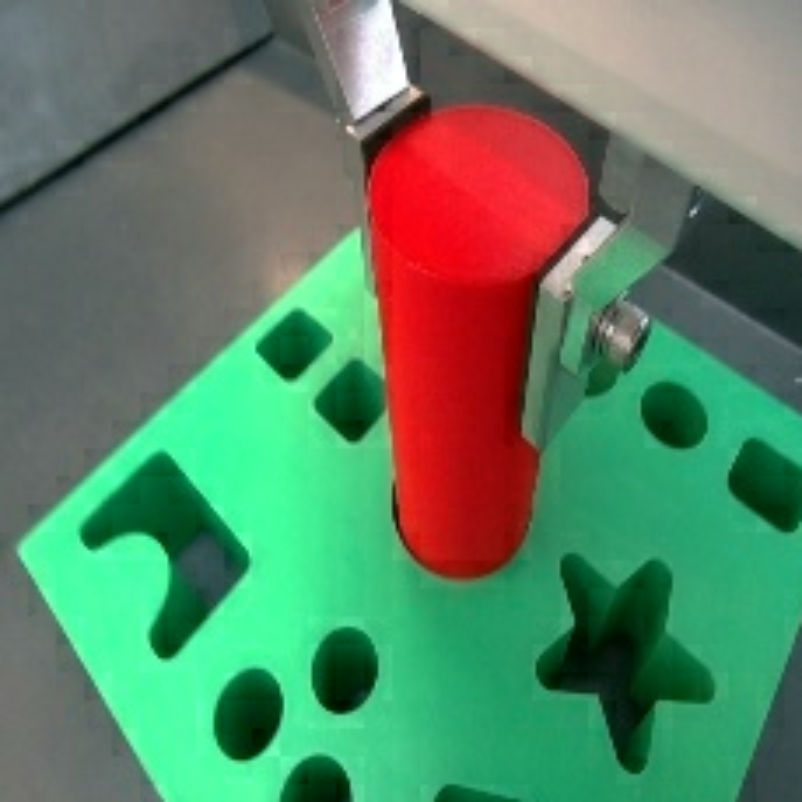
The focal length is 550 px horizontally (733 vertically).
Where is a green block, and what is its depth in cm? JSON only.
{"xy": [316, 709], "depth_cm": 17.2}
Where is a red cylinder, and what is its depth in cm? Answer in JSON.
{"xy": [467, 204], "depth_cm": 11.9}
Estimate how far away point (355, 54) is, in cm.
12.2
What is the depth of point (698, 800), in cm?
15.7
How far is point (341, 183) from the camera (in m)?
0.374
